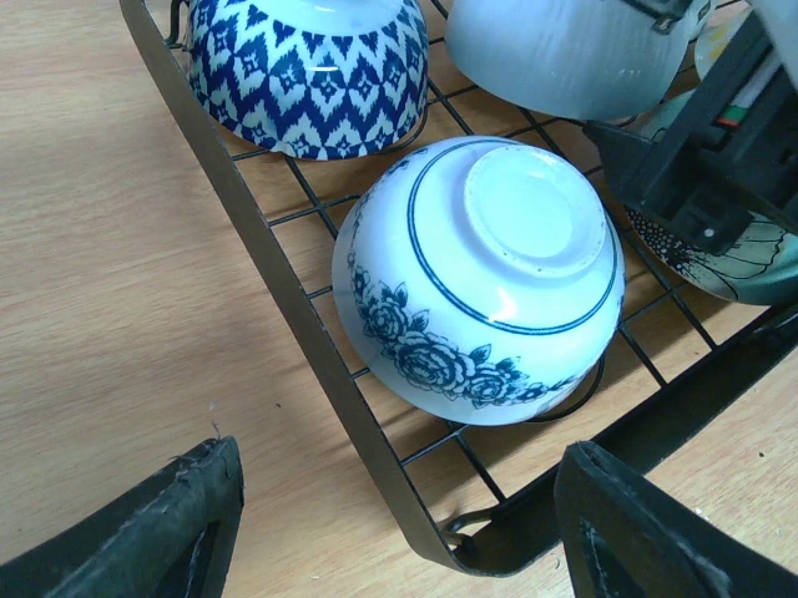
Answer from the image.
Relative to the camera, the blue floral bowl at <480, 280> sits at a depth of 15 centimeters.
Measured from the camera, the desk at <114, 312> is 19 centimeters away.
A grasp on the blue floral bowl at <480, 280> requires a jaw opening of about 10 centimeters.
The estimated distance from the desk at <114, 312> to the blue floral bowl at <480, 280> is 15 centimeters.
